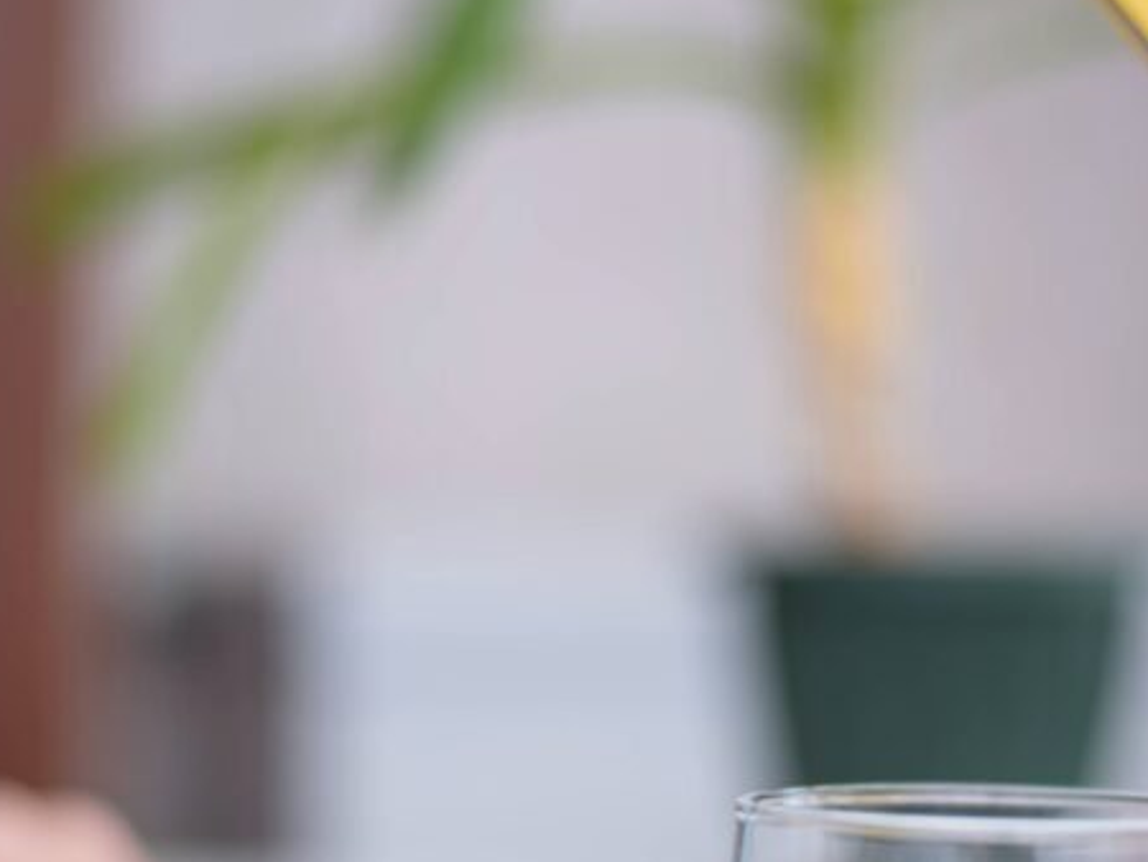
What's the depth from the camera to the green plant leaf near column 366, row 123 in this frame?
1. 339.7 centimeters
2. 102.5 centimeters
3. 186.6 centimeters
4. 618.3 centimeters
2.
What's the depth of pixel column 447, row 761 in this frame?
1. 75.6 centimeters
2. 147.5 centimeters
2.
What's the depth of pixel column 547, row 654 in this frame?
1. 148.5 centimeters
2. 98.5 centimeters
1.
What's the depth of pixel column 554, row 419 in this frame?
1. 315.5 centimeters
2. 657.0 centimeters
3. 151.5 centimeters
3.
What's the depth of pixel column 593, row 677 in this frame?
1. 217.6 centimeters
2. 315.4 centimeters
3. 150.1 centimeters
3.
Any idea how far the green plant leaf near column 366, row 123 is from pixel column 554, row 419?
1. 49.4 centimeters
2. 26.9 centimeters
1.
